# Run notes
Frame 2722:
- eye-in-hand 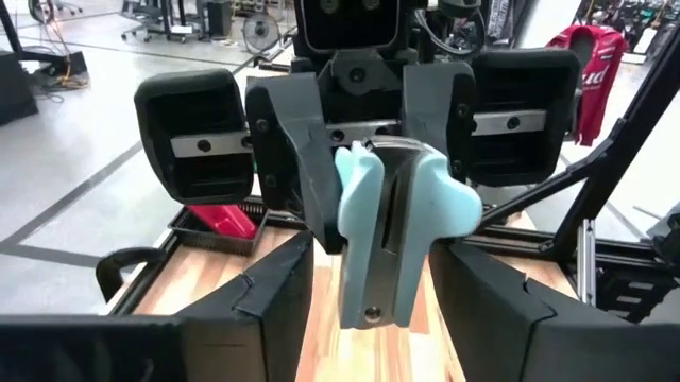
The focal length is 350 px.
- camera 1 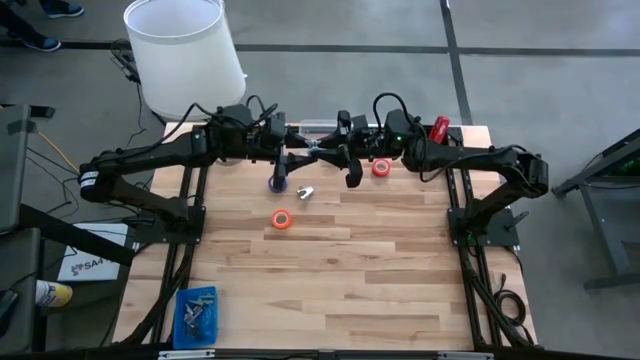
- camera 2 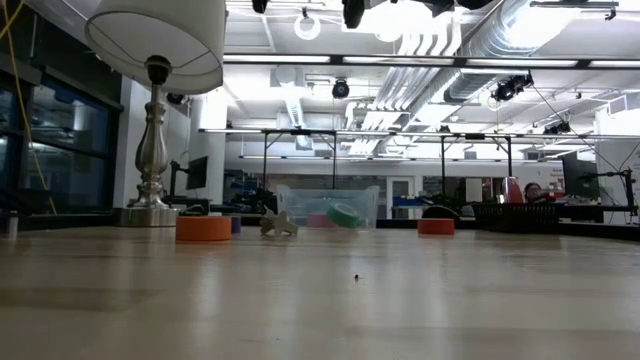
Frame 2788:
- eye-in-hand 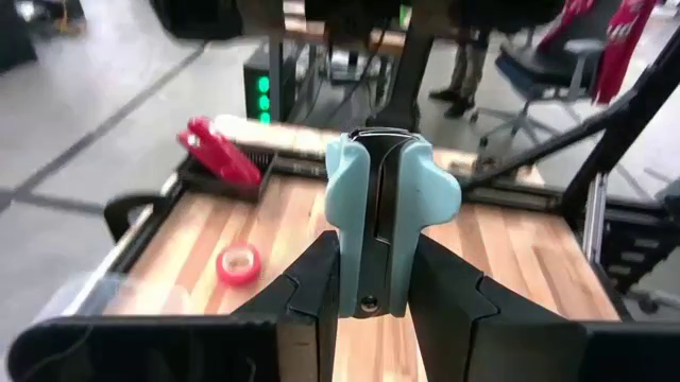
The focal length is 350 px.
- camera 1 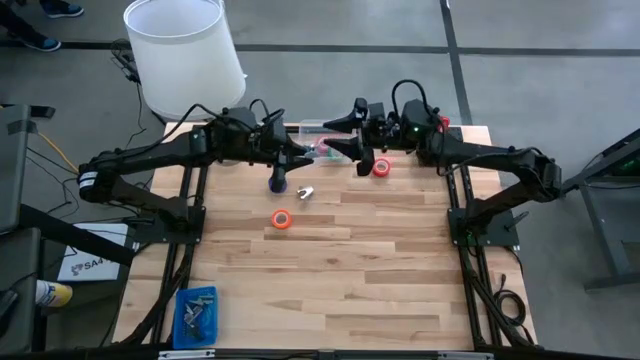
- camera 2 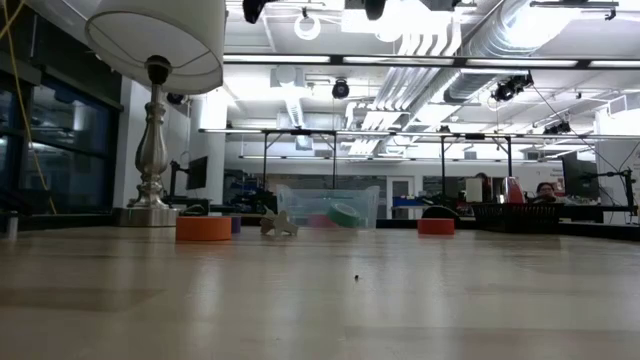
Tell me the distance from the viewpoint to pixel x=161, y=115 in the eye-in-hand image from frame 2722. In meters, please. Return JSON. {"value_m": 0.15}
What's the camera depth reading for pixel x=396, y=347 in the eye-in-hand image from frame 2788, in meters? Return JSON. {"value_m": 0.45}
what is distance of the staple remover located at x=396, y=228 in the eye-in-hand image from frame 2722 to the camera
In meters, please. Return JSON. {"value_m": 0.09}
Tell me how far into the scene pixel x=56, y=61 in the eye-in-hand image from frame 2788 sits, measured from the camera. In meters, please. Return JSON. {"value_m": 2.90}
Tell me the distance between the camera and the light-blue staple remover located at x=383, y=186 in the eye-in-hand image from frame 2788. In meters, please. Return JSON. {"value_m": 0.09}
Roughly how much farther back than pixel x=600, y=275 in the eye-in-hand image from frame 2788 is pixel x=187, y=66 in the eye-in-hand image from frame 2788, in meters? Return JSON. {"value_m": 2.60}
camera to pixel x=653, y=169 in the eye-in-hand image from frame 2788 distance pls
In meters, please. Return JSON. {"value_m": 2.48}
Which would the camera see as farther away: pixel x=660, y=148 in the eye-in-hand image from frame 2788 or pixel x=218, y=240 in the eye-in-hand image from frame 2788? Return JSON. {"value": "pixel x=660, y=148 in the eye-in-hand image from frame 2788"}
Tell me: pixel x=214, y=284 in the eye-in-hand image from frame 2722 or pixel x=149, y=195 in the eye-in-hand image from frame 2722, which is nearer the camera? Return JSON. {"value": "pixel x=214, y=284 in the eye-in-hand image from frame 2722"}
